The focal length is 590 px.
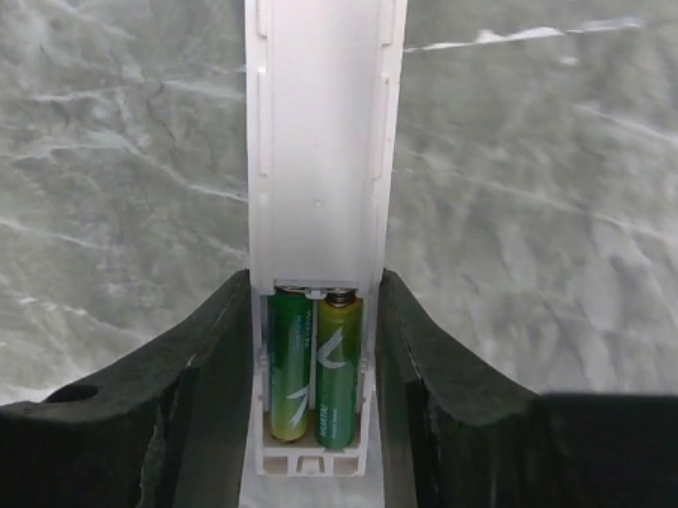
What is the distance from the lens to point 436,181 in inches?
6.88

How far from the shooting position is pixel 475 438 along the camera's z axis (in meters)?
0.045

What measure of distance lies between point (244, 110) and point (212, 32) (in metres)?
0.022

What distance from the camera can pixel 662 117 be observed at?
0.558 ft

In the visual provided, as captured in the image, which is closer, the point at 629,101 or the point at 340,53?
the point at 340,53

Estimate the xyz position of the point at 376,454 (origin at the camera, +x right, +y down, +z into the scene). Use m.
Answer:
(0.013, 0.072, 0.217)

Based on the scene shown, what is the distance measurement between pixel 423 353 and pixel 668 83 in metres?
0.126

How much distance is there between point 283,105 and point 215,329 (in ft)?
0.143

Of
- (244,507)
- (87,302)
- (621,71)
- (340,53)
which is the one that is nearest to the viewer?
(340,53)

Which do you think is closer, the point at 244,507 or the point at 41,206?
the point at 41,206

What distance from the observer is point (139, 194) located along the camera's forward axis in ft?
0.565

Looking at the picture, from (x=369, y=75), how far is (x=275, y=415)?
0.280 ft

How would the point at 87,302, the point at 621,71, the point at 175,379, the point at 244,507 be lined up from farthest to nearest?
the point at 244,507
the point at 87,302
the point at 621,71
the point at 175,379

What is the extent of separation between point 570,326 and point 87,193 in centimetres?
15.9

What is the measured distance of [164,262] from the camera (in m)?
0.182

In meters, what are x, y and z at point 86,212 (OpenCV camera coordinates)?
(-0.075, -0.012, 0.174)

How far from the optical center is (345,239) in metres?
0.125

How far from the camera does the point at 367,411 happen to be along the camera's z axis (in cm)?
15.2

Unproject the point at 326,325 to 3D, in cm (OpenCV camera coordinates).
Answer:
(-0.3, 1.6, 13.5)

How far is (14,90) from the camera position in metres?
0.158

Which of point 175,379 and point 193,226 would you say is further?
point 193,226

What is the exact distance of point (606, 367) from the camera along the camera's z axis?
20.6 cm

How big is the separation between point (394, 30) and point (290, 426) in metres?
0.097
